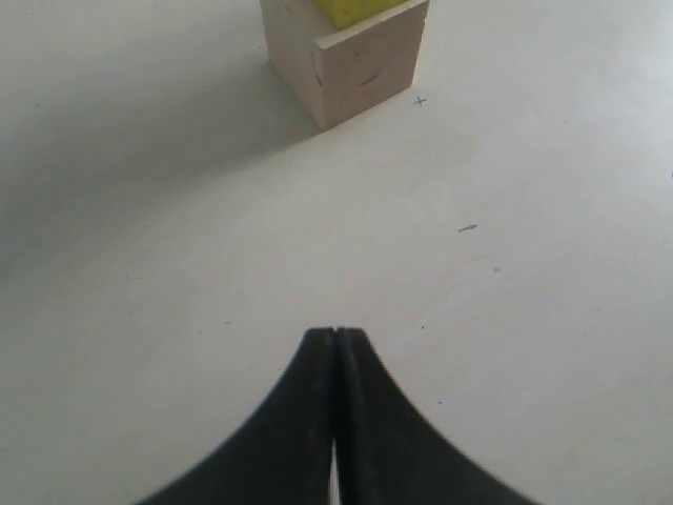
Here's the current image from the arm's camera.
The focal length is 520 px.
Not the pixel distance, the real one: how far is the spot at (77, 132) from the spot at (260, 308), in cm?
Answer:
18.9 centimeters
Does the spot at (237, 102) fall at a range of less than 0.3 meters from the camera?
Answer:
no
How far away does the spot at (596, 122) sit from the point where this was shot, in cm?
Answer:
37.3 centimeters
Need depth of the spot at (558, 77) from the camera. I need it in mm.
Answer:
391 millimeters
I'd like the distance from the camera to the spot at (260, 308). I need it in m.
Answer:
0.313 meters
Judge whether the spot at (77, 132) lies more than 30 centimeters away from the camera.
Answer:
yes
